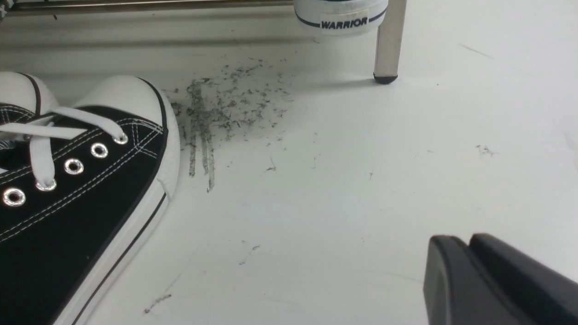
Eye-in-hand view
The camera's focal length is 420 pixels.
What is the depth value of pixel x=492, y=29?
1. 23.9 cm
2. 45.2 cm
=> 2. 45.2 cm
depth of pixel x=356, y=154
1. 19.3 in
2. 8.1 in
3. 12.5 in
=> 3. 12.5 in
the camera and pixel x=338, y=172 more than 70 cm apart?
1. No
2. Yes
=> 1. No
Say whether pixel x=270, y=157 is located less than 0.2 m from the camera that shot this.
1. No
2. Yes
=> 1. No
